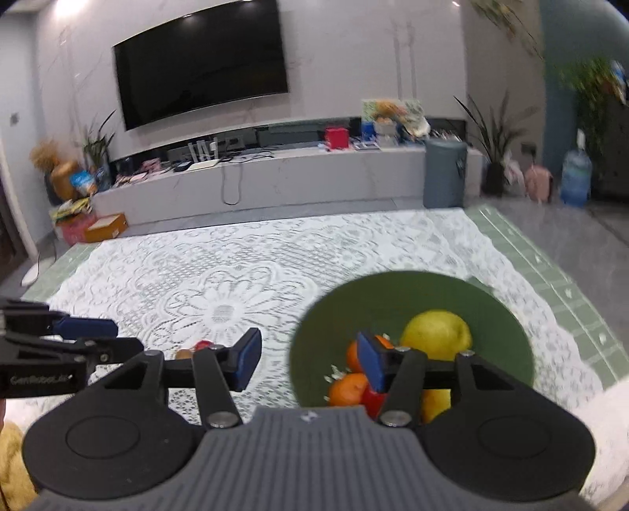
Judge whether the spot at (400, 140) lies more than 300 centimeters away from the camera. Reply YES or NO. NO
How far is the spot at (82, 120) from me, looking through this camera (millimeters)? 1638 millimeters
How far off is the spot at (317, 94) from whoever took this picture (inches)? 65.4 inches
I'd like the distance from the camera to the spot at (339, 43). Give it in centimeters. 146.0 centimeters
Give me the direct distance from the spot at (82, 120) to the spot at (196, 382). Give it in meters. 2.683 meters
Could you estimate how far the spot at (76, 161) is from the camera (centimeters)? 179.4 centimeters
